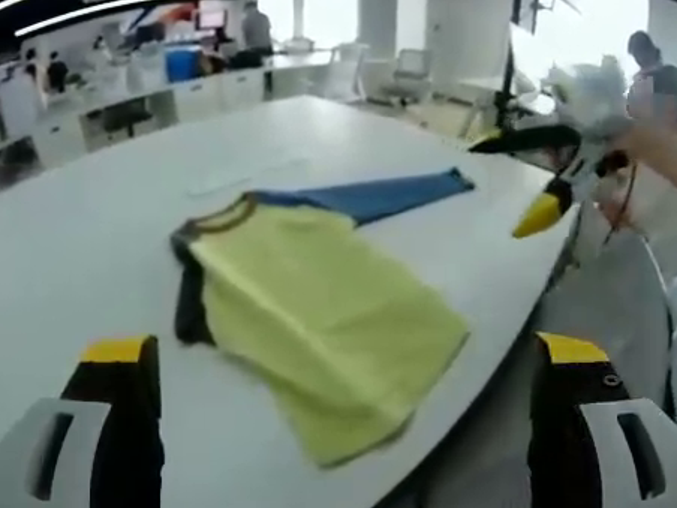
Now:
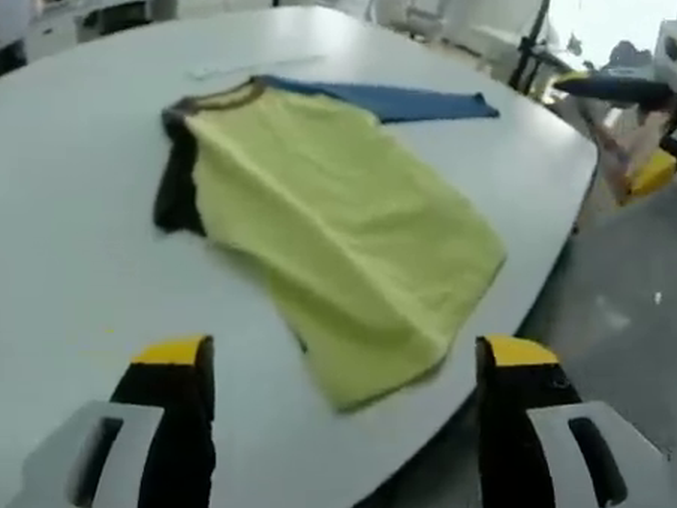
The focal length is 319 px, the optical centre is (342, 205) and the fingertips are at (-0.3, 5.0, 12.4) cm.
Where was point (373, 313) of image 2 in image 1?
[344, 399]
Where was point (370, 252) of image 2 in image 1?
[343, 349]
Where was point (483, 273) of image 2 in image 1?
[445, 351]
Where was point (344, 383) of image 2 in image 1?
[323, 449]
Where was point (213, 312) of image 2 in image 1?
[224, 403]
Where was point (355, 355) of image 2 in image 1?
[331, 429]
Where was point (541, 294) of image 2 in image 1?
[507, 357]
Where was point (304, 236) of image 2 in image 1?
[289, 341]
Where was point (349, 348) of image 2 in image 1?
[327, 424]
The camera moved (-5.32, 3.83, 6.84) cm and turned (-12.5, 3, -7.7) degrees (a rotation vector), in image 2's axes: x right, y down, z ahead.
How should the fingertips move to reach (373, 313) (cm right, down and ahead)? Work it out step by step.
Match in image 1: (344, 399)
Lens distortion: too large to triangulate
Depth by eye ~ 20.6 cm
Right of the camera ~ 2.1 cm
Down from the camera ~ 7.4 cm
From the fingertips = (right, down, depth) - fingertips = (2.1, 7.4, 20.6) - (-0.3, 5.0, 12.4) = (2.4, 2.4, 8.2) cm
Would the fingertips close on that exact spot? no
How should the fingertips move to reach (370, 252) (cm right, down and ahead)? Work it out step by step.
Match in image 1: (343, 349)
Lens distortion: small
Without the rotation = (343, 349) rotated by (12.5, -3, 7.7) degrees = (313, 270)
Parallax in x = 313 - 370 = -57 px
Pixels from centre = 313 - 342 = -29 px
Depth = (focal length * move right - pixels from centre * move ahead) / parallax = (319 * (-5.32) - (-29) * 6.84) / (-57) = (-1697.08 - (-198.36)) / (-57) = -1498.72 / (-57) = 26.3 cm
Right of the camera = (x - centre x) * depth / focal length = (370 - 342) * 26.3 / 319 = 2.3 cm
Down from the camera = (y - centre y) * depth / focal length = (252 - 205) * 26.3 / 319 = 3.9 cm
From the fingertips = (right, down, depth) - fingertips = (2.3, 3.9, 26.3) - (-0.3, 5.0, 12.4) = (2.6, -1.1, 13.9) cm
Would the fingertips close on that exact spot? no
